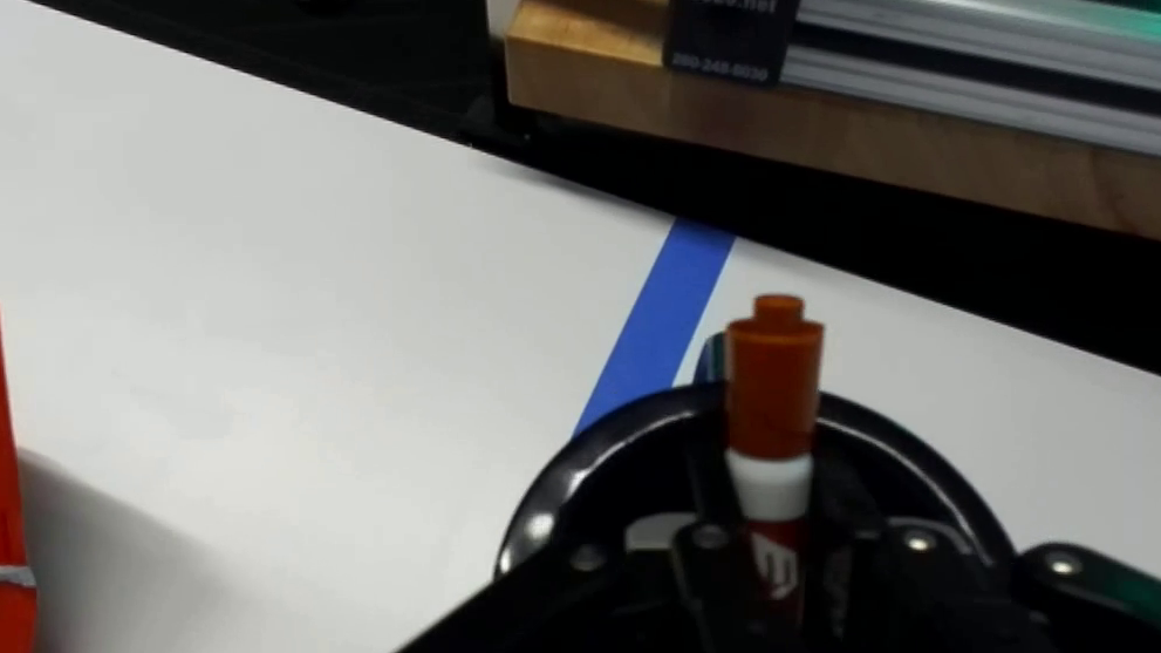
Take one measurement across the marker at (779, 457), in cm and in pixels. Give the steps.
True size ≈ 1.6 cm
Edge pixels: (727, 454), (811, 460)
Apparent size = √((811 - 727)² + (460 - 454)²) = 84 px
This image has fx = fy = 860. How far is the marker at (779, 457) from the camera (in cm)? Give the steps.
Depth = focal length · true size / apparent size = 860 · 1.6 / 84 = 16.4 cm
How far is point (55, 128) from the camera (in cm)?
33.4
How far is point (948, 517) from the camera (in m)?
0.177
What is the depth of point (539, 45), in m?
0.287
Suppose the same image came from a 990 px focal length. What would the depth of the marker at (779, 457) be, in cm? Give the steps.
Depth = focal length · true size / apparent size = 990 · 1.6 / 84 = 18.9 cm
